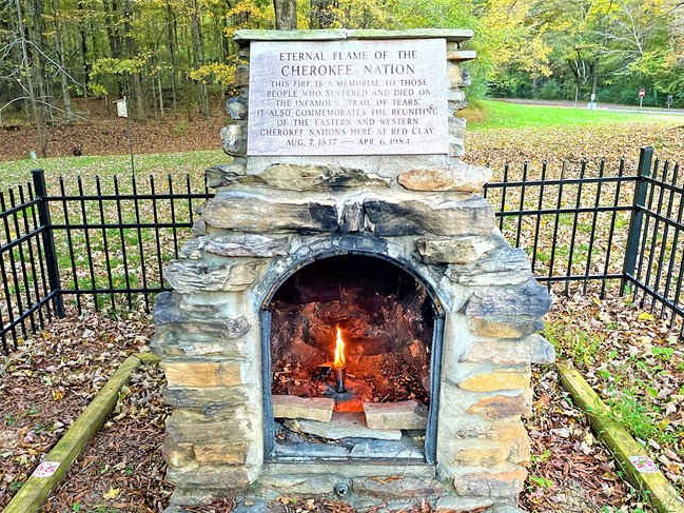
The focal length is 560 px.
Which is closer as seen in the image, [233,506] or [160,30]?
[233,506]

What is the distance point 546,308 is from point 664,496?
1.32 metres

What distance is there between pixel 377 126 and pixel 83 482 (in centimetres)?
276

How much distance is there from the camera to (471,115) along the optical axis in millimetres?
25360

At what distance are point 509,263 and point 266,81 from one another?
5.20ft

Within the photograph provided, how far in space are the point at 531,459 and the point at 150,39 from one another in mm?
25079

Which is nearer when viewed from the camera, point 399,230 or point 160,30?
point 399,230

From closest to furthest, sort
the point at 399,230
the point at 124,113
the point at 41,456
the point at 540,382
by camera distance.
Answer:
the point at 399,230 < the point at 41,456 < the point at 540,382 < the point at 124,113

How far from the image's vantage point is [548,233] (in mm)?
7365

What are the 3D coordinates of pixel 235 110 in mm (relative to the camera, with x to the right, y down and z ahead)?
(-568, -781, 2971)

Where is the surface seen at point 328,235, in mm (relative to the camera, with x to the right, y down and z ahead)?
(-71, -109, 2890)

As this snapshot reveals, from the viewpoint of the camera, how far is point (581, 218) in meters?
7.88

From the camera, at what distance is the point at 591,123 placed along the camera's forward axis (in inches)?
647

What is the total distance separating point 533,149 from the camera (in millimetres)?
11424

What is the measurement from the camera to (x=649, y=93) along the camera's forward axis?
34921 millimetres

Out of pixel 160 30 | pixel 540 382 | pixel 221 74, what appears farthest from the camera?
pixel 160 30

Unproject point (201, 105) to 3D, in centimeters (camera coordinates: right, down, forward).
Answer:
(-656, -706, 2607)

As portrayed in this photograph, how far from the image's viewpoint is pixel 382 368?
4.04 metres

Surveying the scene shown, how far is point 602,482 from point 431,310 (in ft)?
4.82

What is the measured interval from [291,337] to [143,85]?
82.6ft

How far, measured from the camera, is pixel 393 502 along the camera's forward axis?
318 cm

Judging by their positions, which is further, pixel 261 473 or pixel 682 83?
pixel 682 83

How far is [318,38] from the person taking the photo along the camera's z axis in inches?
112
